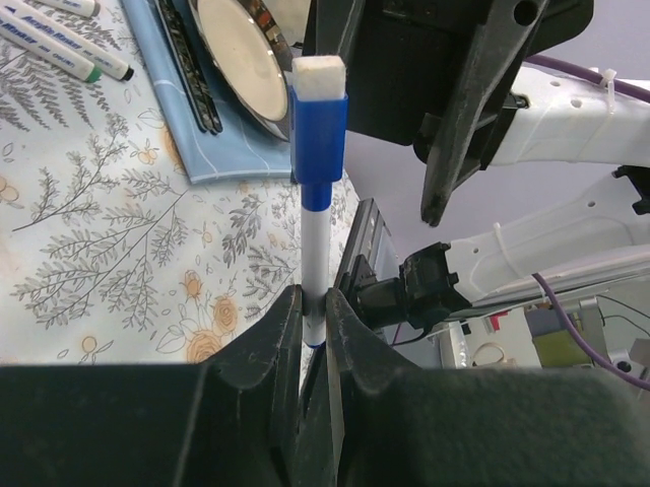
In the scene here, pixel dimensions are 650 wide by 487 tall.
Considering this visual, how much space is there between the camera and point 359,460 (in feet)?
0.200

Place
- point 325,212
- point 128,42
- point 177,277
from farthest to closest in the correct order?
point 128,42 > point 177,277 > point 325,212

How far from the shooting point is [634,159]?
0.314 metres

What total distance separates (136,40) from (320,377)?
351mm

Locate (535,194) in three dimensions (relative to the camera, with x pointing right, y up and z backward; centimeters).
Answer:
(39.1, 9.5, -70.8)

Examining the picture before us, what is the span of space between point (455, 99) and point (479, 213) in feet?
2.198

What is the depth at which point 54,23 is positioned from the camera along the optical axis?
0.241 meters

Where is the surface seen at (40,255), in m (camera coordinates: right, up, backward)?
(-0.143, -0.004, -0.204)

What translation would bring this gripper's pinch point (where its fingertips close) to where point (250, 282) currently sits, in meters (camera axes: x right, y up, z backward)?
(-0.058, -0.014, -0.207)

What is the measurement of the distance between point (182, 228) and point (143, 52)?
0.488 feet

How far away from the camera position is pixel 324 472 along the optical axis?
0.369 meters

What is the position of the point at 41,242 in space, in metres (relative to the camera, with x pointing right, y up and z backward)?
(-0.144, 0.002, -0.206)

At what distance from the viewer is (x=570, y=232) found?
0.398 m

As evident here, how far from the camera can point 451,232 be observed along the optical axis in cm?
78.9

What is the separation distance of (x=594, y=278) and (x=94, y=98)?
801 mm

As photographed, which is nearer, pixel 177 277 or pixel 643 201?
pixel 177 277

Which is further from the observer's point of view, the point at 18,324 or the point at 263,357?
the point at 18,324

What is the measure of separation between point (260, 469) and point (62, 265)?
0.643ft

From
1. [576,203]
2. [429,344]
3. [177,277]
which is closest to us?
[177,277]

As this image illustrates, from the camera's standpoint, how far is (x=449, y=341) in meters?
0.906

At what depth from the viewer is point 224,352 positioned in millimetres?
87

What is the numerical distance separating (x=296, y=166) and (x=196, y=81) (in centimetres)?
30.3

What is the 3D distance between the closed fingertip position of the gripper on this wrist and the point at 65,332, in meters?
0.141

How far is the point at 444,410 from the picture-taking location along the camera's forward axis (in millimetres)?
32

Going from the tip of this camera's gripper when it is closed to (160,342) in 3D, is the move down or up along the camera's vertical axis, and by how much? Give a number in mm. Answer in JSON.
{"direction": "down", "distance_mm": 43}

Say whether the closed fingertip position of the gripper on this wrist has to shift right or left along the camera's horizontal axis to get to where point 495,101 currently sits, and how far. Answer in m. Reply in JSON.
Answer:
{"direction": "right", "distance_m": 0.076}

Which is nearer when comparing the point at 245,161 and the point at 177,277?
the point at 177,277
